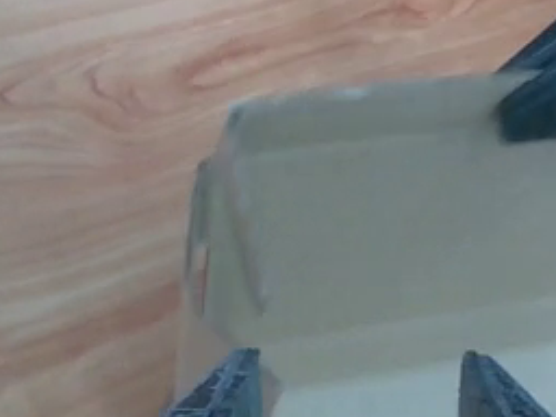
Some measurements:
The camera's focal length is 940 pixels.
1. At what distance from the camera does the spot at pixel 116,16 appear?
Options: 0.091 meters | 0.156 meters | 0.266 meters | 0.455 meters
0.455 meters
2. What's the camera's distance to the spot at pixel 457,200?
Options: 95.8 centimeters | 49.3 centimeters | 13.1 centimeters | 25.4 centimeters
25.4 centimeters
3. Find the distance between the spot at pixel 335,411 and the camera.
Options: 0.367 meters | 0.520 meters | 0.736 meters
0.367 meters
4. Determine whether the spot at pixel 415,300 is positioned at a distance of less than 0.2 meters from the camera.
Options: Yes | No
No
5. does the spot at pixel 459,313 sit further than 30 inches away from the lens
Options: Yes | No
No
